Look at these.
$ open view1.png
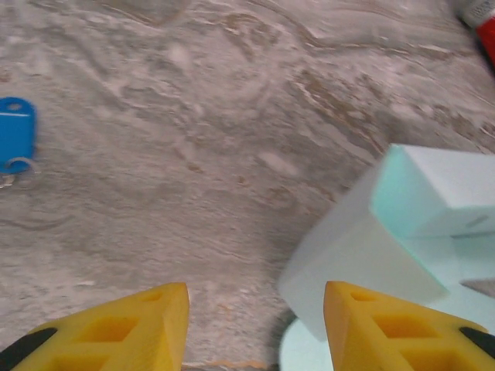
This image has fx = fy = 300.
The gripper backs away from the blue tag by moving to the right.
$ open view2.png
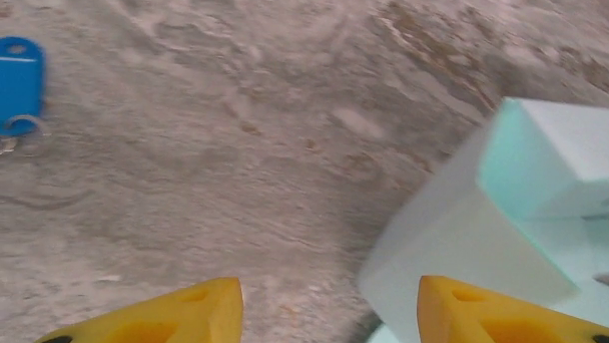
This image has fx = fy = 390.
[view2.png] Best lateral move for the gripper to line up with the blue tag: left.
